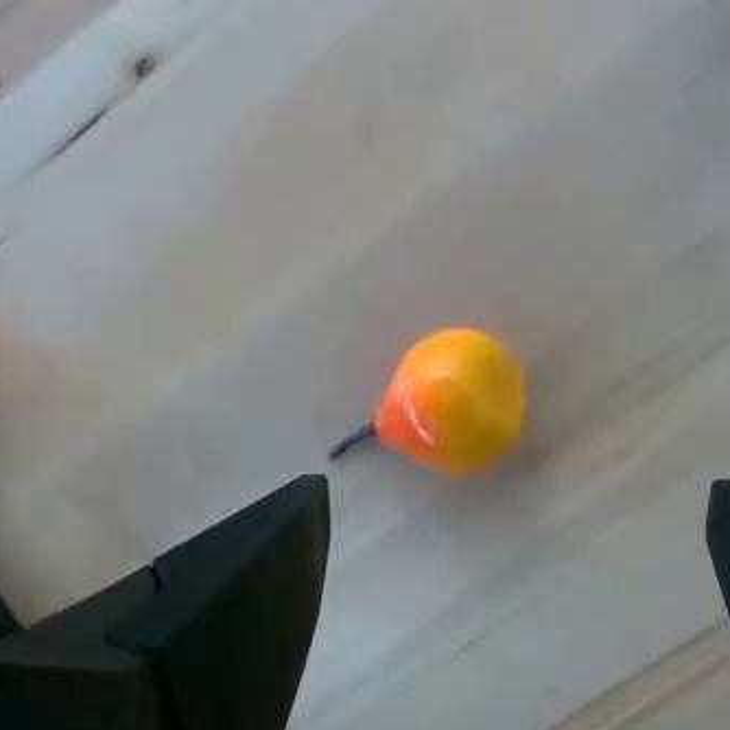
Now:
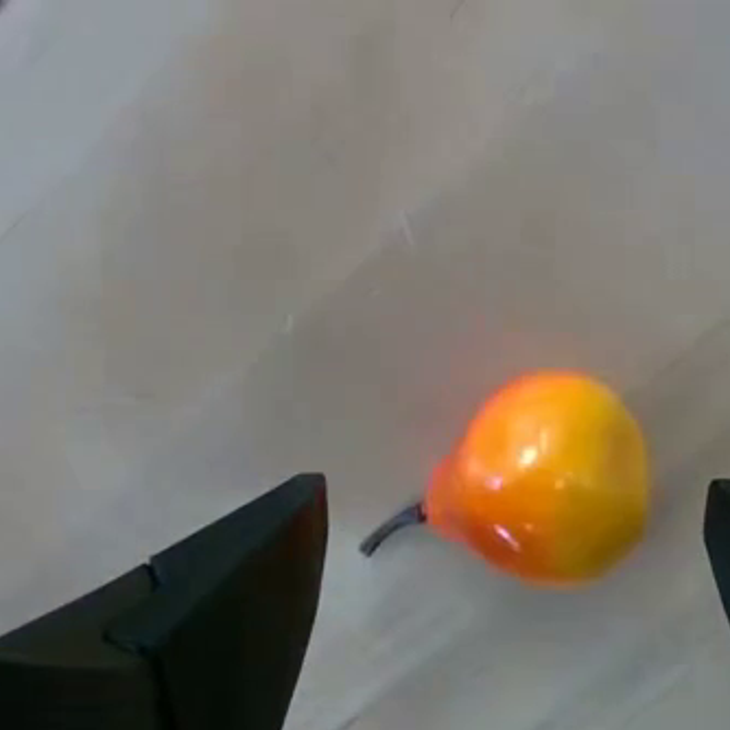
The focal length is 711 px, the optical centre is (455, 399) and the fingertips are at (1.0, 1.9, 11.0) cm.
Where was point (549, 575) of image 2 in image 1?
[450, 467]
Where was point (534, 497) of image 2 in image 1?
[443, 410]
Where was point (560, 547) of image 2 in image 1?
[460, 446]
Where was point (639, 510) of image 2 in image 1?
[513, 424]
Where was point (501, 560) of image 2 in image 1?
[419, 453]
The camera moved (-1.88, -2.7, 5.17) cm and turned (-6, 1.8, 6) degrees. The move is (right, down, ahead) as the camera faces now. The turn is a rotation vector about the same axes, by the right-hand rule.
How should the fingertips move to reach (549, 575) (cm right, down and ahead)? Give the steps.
In image 1: (450, 467)
Lens distortion: small
Corrected for the turn = (450, 467) rotated by (6, -1.8, -6) degrees = (431, 394)
Disparity in y = 394 - 575 = -181 px
Pixels from centre = 394 - 399 = -5 px
Depth = (focal length × move down - pixels from centre × move ahead) / disparity = (711 × (-2.7) - (-5) × 5.17) / (-181) = (-1919.7 - (-25.85)) / (-181) = -1893.85 / (-181) = 10.5 cm
Right of the camera = (x - centre x) × depth / focal length = (549 - 455) × 10.5 / 711 = 1.4 cm
Down from the camera = (y - centre y) × depth / focal length = (575 - 399) × 10.5 / 711 = 2.6 cm
Offset = (right, down, depth) - fingertips = (1.4, 2.6, 10.5) - (1.0, 1.9, 11.0) = (0.4, 0.7, -0.5) cm
Between the fingers? yes
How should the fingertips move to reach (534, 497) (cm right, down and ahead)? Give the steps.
In image 1: (443, 410)
Lens distortion: small
Corrected for the turn = (443, 410) rotated by (6, -1.8, -6) degrees = (418, 338)
Disparity in y = 338 - 497 = -159 px
Pixels from centre = 338 - 399 = -61 px
Depth = (focal length × move down - pixels from centre × move ahead) / disparity = (711 × (-2.7) - (-61) × 5.17) / (-159) = (-1919.7 - (-315.37)) / (-159) = -1604.33 / (-159) = 10.1 cm
Right of the camera = (x - centre x) × depth / focal length = (534 - 455) × 10.1 / 711 = 1.1 cm
Down from the camera = (y - centre y) × depth / focal length = (497 - 399) × 10.1 / 711 = 1.4 cm
Offset = (right, down, depth) - fingertips = (1.1, 1.4, 10.1) - (1.0, 1.9, 11.0) = (0.1, -0.5, -0.9) cm
Between the fingers? yes
